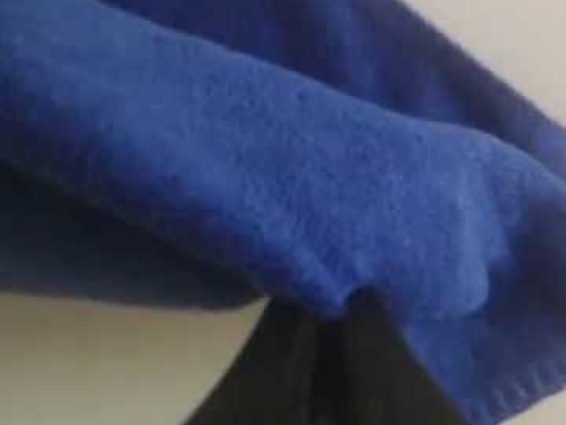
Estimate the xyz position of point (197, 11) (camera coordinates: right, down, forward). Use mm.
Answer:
(-20, -46, 175)

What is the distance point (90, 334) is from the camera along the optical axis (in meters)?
0.211

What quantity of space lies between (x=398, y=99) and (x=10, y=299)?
11.0 cm

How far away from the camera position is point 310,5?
181mm

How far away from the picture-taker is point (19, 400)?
212mm

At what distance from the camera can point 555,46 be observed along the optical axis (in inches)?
8.38

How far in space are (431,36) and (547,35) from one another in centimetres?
3.9

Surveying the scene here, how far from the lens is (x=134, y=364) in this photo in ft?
0.707

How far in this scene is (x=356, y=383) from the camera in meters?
0.089

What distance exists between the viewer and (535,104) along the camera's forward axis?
0.211m

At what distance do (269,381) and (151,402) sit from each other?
13.9cm

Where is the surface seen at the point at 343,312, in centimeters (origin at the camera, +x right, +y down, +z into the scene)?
(0.8, 1.3, 10.6)

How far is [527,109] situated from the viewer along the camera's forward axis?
208 mm

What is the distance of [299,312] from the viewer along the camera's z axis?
106 millimetres

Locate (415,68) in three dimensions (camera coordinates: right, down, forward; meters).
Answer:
(0.034, -0.037, 0.195)
